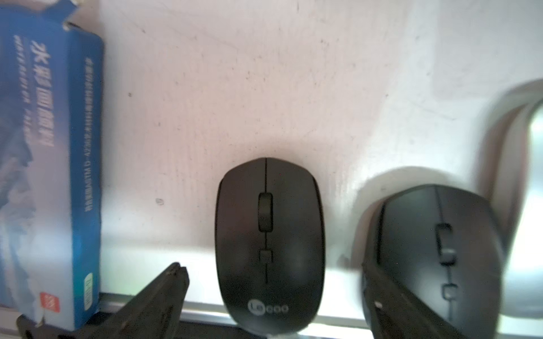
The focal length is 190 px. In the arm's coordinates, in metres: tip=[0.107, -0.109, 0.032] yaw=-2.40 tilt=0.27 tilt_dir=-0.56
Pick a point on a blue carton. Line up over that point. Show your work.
Blue carton: at (50, 175)
Where the gripper would land: (272, 273)
Error right in the picture ≈ -0.124 m
Error up in the picture ≈ 0.043 m
Picture right, in the arm's axes = (cos(yaw), sin(yaw)) = (cos(-2.40), sin(-2.40)) = (-0.737, -0.675)
Picture up, in the arm's axes = (-sin(yaw), cos(yaw)) = (0.675, -0.737)
Move = error right · picture right + error up · picture up = -0.124 · (-0.737, -0.675) + 0.043 · (0.675, -0.737) = (0.120, 0.052) m
New position = tip + move = (0.107, -0.109) + (0.120, 0.052) = (0.227, -0.057) m
Length of the move = √(0.120² + 0.052²) = 0.131 m
Lined up to begin with (within 0.02 m)? 0.131 ≥ 0.02, so no
